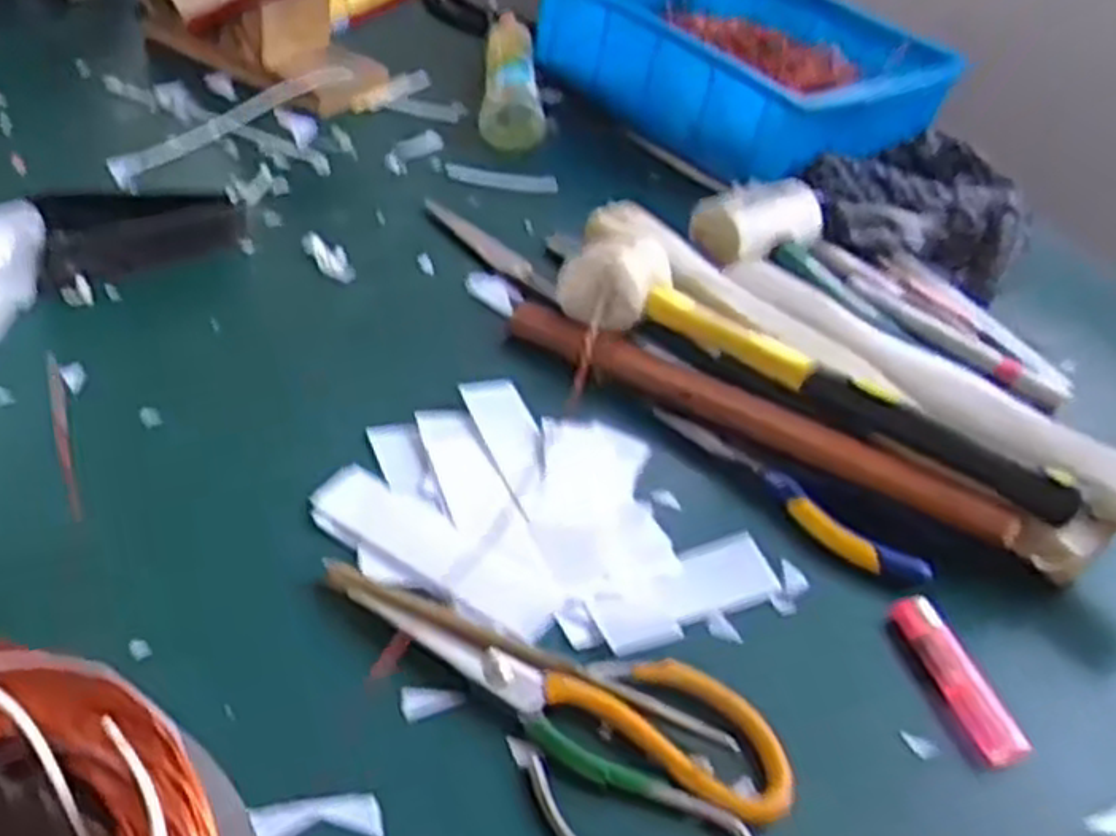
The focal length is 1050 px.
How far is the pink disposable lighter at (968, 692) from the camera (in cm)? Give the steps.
Edges: (899, 599), (1012, 765)
Real size ≈ 8.8 cm
Size in pixels = sqrt((1012 - 899)^2 + (765 - 599)^2) = 201 px
Depth = focal length * real size / size in pixels = 1050 * 8.8 / 201 = 46.0 cm
